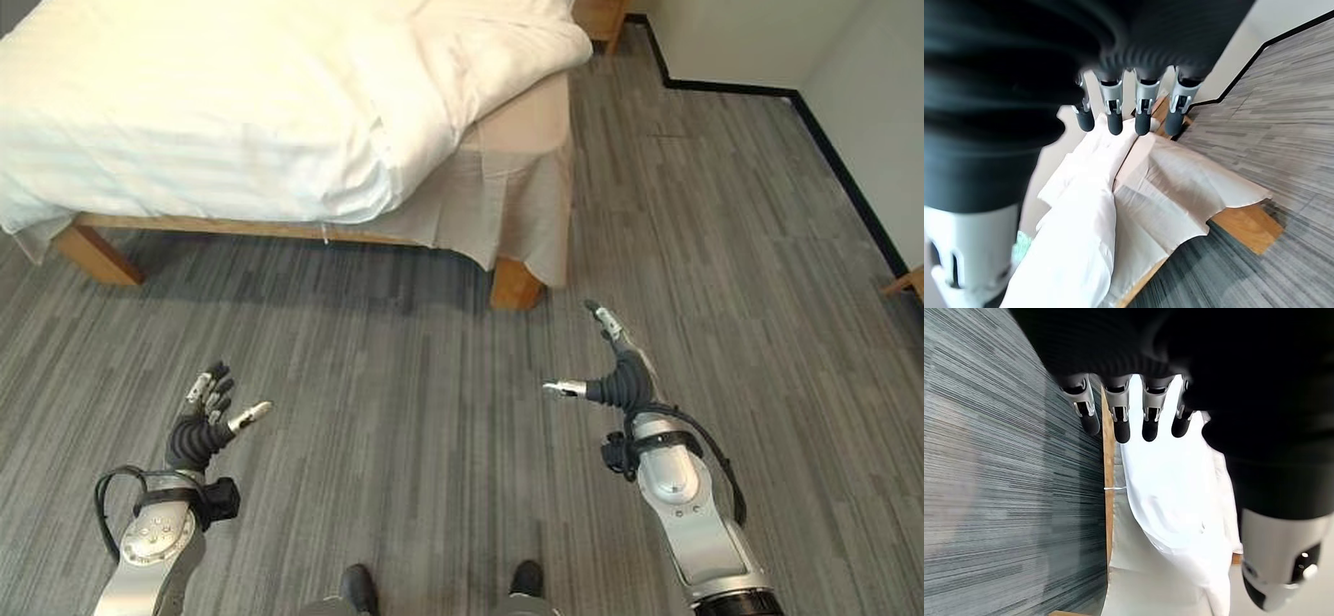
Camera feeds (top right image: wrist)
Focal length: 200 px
<question>What's the camera's distance to point <1225, 228>?</question>
<answer>About 62.0 centimeters from the camera.</answer>
<question>Is point <1001, 164> set back farther from the camera than point <1130, 135>?</question>
<answer>No.</answer>
<question>What's the front-to-back distance from point <1139, 127> to point <1152, 252>, relative to the camera?</question>
<answer>by 41.1 centimeters</answer>
<question>How far are point <1225, 228> and point <1139, 127> from each other?</question>
<answer>Around 58.3 centimeters.</answer>
<question>Of point <1094, 246> and point <1273, 138>, which is a longer way from the camera?</question>
<answer>Point <1273, 138>.</answer>
